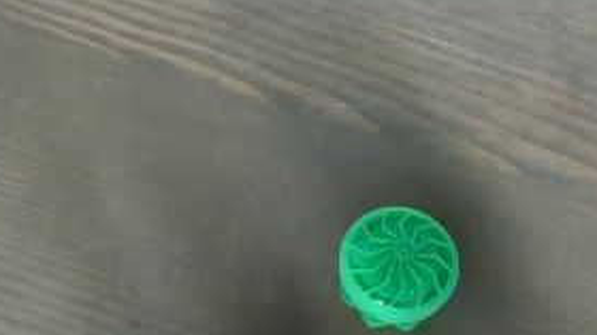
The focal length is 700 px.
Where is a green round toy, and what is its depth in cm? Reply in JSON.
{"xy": [397, 265], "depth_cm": 29.4}
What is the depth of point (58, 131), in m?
0.330
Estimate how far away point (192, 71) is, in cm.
35.7
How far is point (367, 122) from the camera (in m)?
0.358
